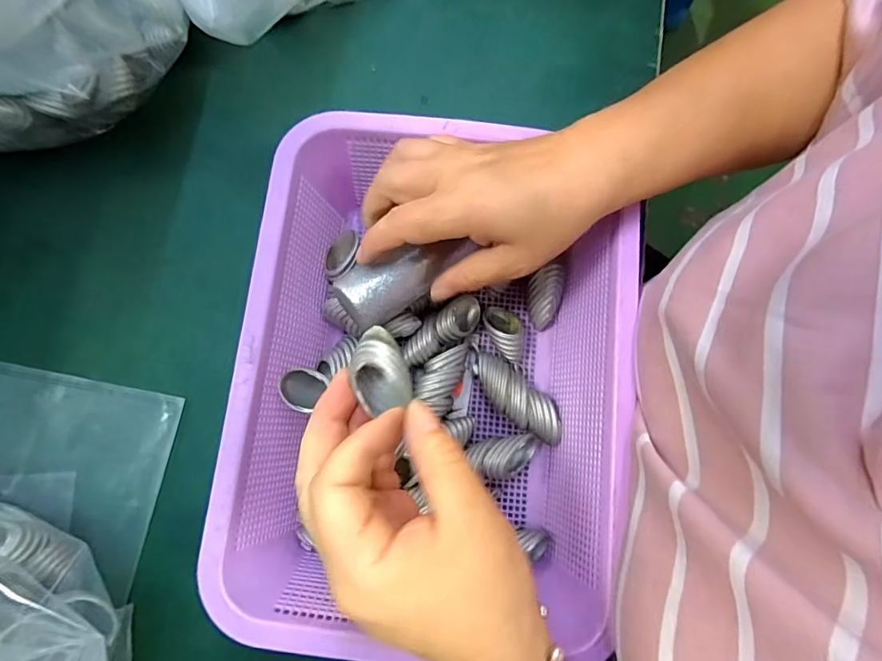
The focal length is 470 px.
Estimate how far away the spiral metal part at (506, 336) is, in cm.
33.8
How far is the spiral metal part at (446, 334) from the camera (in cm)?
33.5
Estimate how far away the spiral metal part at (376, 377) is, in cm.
21.1
